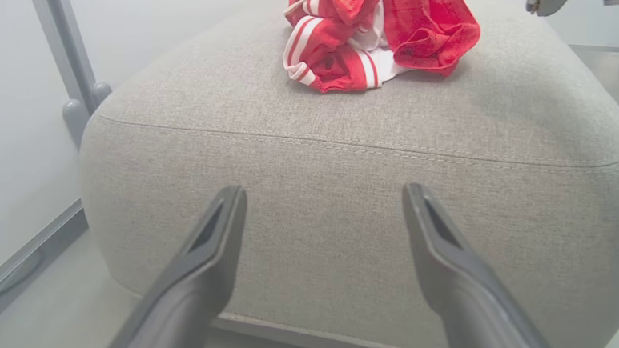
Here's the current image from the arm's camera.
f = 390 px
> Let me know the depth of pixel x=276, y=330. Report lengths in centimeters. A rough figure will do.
about 43 cm
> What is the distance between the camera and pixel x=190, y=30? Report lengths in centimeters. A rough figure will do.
about 95 cm
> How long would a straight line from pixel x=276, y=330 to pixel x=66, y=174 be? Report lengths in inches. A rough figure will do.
about 19 in
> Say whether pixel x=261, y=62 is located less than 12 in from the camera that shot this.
no
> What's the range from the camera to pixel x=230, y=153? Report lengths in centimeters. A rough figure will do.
about 34 cm
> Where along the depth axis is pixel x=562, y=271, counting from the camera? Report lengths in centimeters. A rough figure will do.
about 29 cm
